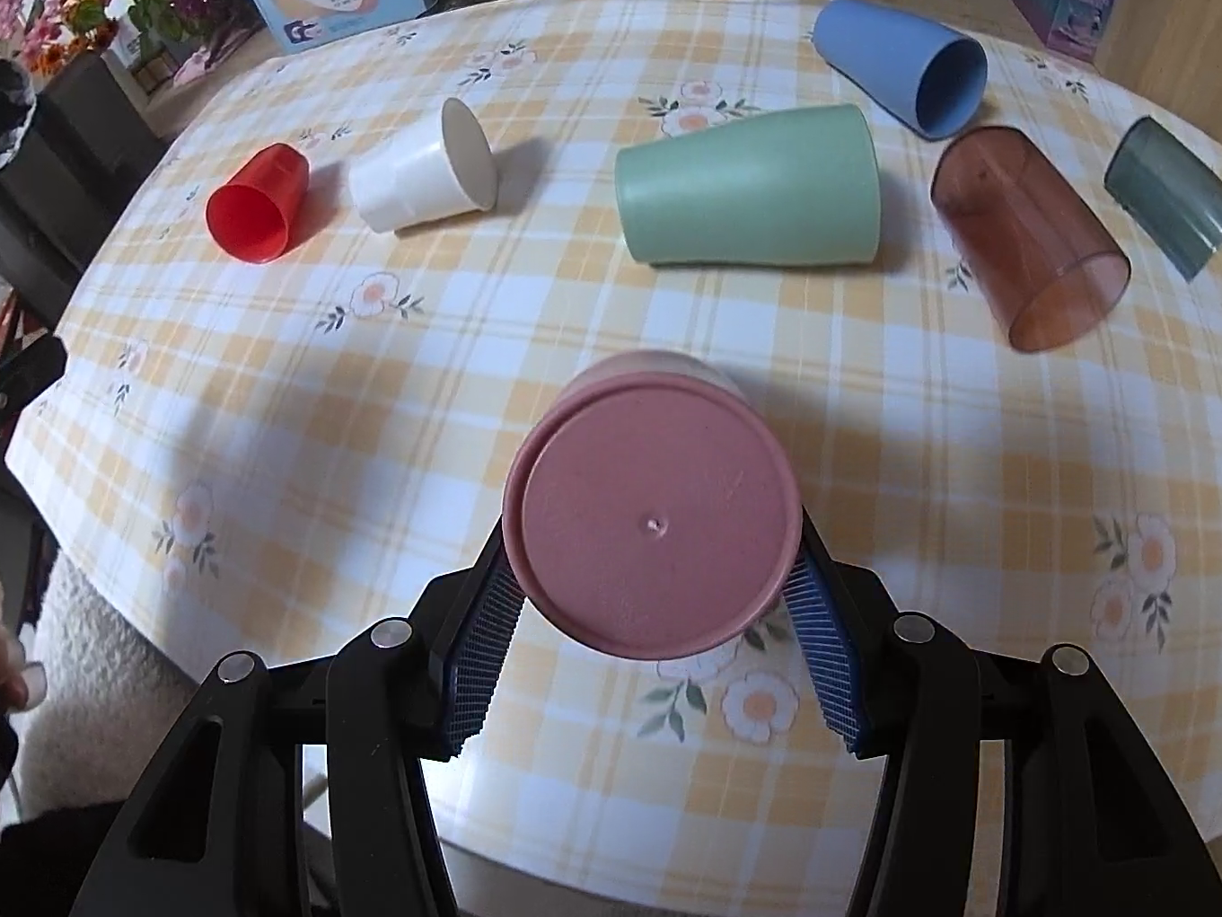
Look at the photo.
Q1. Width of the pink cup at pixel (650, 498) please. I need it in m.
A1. 0.050 m

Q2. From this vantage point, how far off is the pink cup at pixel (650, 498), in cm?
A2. The depth is 9.1 cm.

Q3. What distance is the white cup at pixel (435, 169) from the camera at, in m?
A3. About 0.241 m.

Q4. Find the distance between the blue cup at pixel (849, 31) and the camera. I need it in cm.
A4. 27.6 cm or so.

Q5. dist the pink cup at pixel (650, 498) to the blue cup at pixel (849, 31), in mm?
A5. Estimated: 329 mm.

